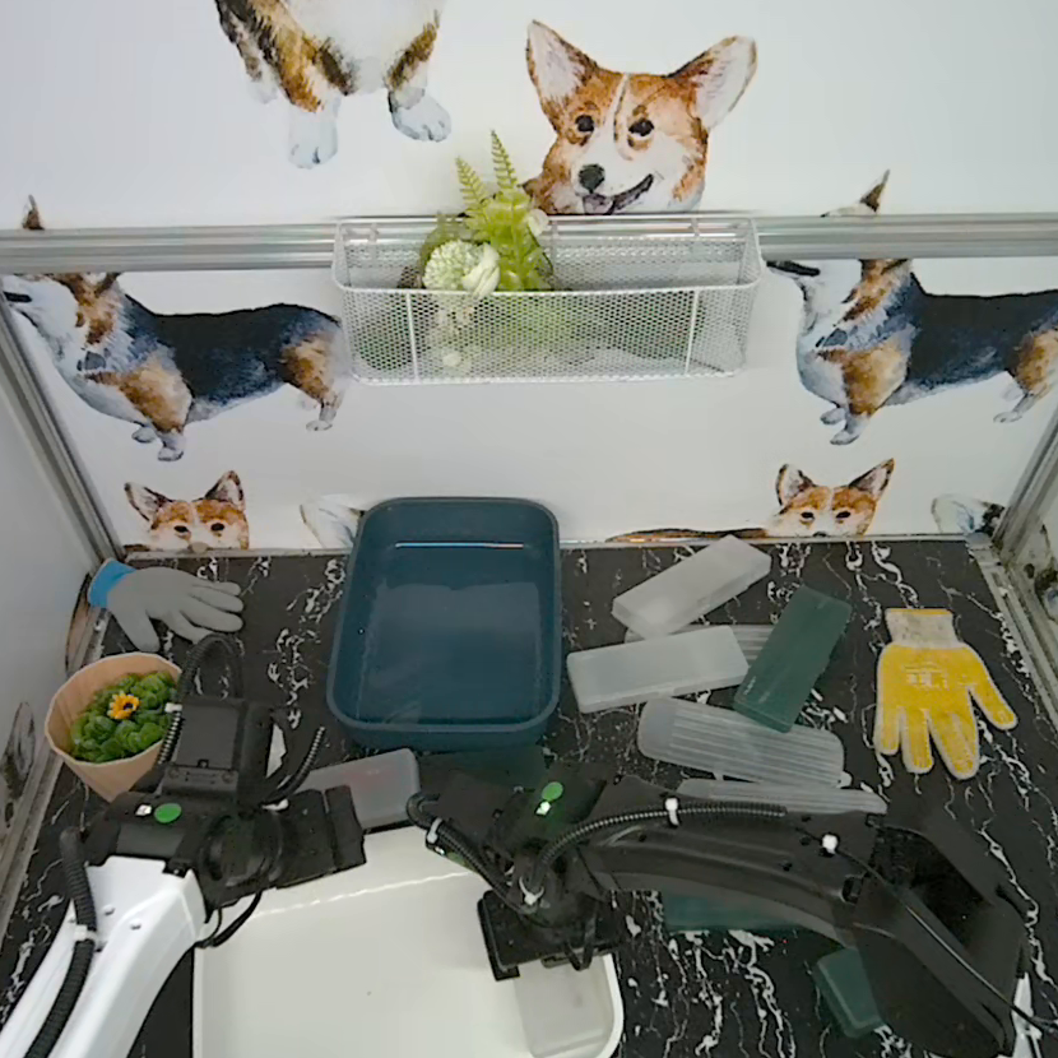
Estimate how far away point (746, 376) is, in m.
0.95
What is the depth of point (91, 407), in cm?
110.6
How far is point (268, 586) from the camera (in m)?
1.22
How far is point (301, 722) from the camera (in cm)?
107.5
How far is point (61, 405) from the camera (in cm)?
109.8
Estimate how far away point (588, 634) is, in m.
1.15
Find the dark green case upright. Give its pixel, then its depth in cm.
(797, 664), 107.8 cm
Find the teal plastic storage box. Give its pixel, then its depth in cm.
(446, 621), 115.9 cm
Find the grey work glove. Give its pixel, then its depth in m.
(148, 599), 1.185 m
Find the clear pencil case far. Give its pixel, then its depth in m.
(663, 598), 1.139 m
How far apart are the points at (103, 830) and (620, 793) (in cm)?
31.6
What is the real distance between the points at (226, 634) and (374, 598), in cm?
18.1
